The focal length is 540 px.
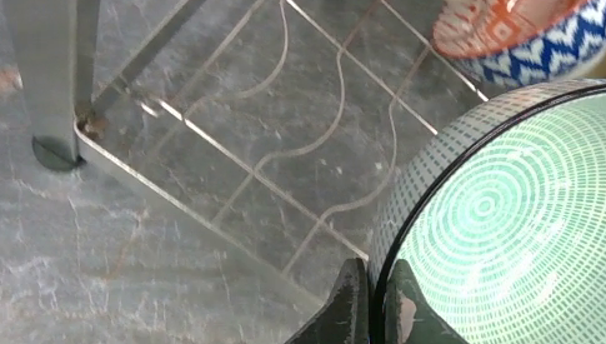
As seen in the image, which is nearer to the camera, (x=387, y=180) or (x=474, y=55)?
(x=474, y=55)

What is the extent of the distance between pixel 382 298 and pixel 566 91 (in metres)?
0.060

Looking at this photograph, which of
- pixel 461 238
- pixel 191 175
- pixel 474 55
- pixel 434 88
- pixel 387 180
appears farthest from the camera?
pixel 434 88

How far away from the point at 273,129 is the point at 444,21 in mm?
120

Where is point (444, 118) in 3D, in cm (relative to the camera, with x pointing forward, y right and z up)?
(35.1, 9.4, 3.6)

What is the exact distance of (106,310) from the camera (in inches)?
10.31

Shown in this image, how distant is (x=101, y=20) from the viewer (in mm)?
291

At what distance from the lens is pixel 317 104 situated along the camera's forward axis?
32.2cm

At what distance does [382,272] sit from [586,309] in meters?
0.093

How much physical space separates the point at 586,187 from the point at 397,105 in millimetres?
188

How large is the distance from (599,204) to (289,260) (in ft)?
0.566

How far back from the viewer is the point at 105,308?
0.859ft

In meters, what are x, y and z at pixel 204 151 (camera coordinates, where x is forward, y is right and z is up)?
(0.293, -0.050, 0.010)

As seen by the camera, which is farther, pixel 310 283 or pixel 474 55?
pixel 310 283

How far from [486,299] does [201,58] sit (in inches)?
8.00

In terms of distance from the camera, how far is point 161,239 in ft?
0.908

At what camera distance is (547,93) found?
0.114 m

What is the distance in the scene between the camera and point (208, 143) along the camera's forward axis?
0.968ft

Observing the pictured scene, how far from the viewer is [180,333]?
26.9cm

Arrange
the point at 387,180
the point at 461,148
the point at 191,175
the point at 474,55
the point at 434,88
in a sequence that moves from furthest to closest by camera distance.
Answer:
the point at 434,88, the point at 387,180, the point at 191,175, the point at 474,55, the point at 461,148

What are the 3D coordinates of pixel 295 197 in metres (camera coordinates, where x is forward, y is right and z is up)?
(0.304, -0.003, -0.014)

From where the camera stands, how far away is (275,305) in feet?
0.943

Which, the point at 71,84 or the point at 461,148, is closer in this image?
the point at 461,148
